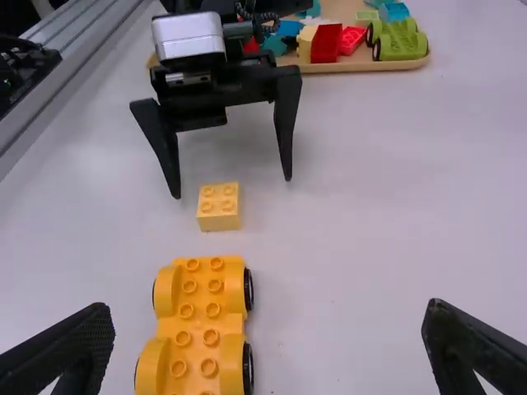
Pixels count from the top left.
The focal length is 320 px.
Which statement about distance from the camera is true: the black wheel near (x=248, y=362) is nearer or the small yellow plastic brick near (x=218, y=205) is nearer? the black wheel is nearer
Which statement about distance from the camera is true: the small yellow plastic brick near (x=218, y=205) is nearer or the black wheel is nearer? the black wheel is nearer
